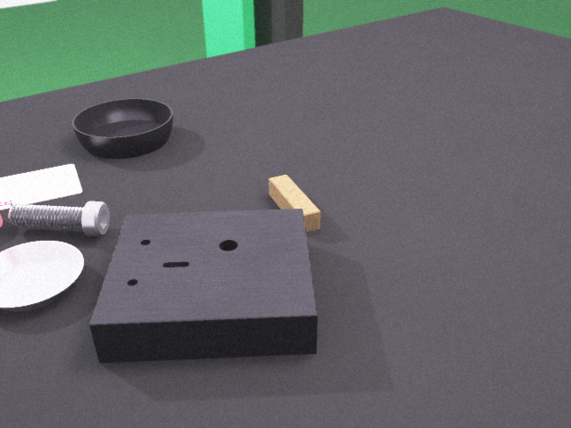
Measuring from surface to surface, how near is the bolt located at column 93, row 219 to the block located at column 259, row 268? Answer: around 0.025 meters
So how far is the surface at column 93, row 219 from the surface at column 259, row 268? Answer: around 0.135 meters
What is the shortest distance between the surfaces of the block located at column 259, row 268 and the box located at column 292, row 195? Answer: around 0.010 meters
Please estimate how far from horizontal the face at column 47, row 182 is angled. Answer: around 0 degrees
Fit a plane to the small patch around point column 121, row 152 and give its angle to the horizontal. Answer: around 70 degrees
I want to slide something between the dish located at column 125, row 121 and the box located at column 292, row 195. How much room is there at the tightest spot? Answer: around 0.127 meters
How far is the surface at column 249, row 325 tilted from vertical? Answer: around 0 degrees
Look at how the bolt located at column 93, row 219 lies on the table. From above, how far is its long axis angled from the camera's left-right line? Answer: around 6 degrees
